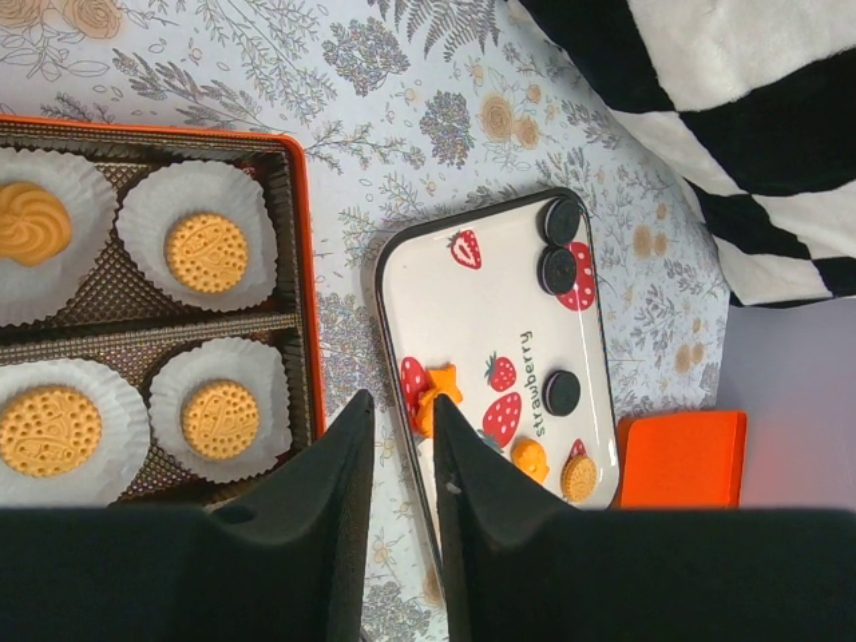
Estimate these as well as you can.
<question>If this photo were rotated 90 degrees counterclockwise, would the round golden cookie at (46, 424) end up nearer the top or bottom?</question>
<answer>bottom</answer>
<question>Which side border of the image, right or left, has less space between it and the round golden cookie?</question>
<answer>left</answer>
